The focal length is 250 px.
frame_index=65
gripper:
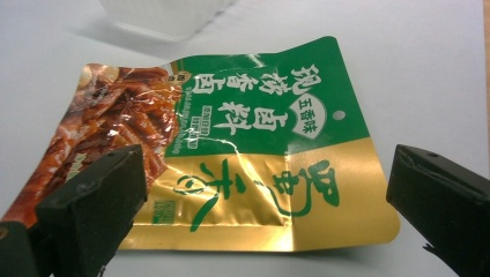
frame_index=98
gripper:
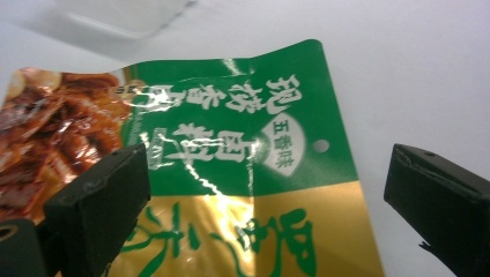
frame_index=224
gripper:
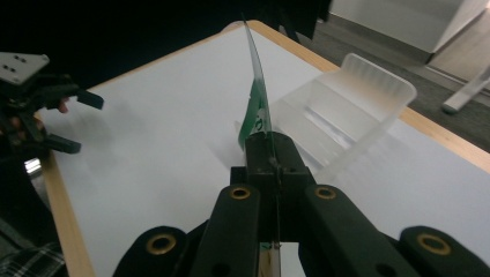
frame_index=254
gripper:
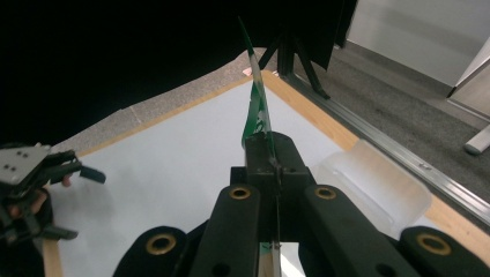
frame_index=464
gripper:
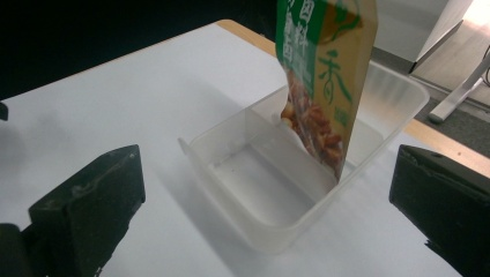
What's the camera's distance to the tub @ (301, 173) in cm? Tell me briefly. 27.3cm or so.
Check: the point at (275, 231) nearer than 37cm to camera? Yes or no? Yes
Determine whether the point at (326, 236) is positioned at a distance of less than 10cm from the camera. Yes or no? No
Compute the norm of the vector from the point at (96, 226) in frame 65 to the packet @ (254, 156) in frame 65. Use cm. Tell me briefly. That's roughly 11.3cm.
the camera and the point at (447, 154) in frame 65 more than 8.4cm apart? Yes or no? Yes
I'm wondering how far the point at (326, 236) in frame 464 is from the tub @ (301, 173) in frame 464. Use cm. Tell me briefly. Somewhere around 6.8cm.
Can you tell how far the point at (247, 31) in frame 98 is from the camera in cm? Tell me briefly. The depth is 23.6cm.
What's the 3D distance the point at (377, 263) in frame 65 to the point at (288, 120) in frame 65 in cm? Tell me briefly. Approximately 10.2cm.
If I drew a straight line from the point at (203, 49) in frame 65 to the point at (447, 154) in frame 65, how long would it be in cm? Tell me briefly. Around 23.3cm, point to point.
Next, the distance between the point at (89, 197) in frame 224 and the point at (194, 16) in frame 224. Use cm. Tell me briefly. Best guess: 120.7cm.
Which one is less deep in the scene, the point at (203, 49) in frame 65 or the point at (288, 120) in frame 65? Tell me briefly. The point at (288, 120) in frame 65 is closest.
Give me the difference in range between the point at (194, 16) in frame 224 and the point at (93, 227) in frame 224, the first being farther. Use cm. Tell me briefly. Depth difference is 98.7cm.
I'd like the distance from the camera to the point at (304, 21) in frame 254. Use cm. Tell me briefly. 140.2cm, roughly.
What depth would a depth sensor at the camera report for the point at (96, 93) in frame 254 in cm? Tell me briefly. Roughly 106.1cm.
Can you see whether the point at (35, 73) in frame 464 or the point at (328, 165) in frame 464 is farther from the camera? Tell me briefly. My answer is the point at (35, 73) in frame 464.
